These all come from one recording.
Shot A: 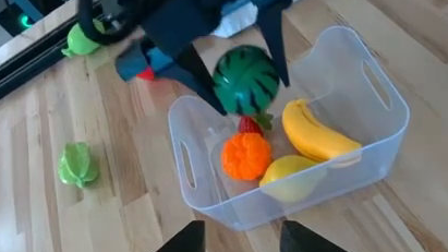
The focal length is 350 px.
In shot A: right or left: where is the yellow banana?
right
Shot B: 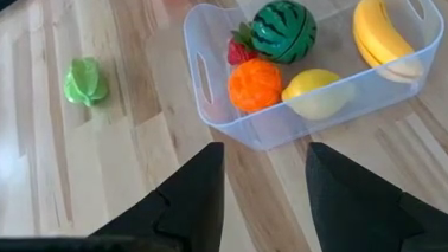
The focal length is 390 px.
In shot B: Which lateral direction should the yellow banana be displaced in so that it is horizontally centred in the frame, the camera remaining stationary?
left
